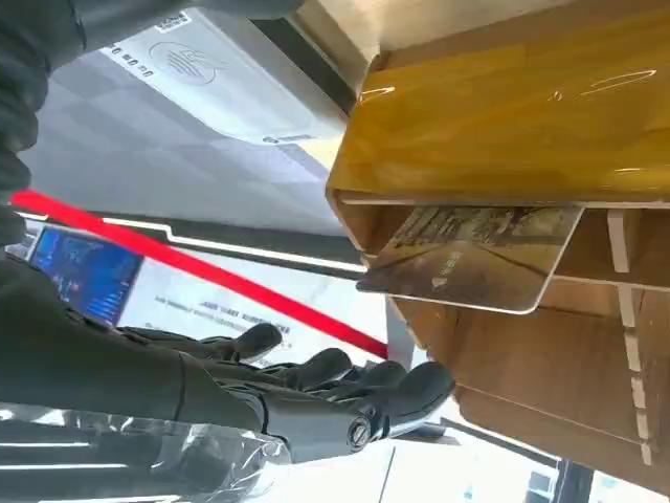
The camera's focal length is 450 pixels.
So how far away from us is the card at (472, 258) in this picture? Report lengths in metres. Roughly 0.12 metres from the viewpoint.
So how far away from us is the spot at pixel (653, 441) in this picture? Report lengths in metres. Roughly 0.19 metres from the viewpoint.
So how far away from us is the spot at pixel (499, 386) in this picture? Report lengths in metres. Roughly 0.23 metres from the viewpoint.
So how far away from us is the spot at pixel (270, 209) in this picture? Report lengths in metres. Roughly 3.57 metres from the viewpoint.
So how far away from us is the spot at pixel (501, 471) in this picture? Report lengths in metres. Roughly 3.35 metres from the viewpoint.
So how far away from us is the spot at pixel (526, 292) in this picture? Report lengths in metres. Roughly 0.11 metres from the viewpoint.
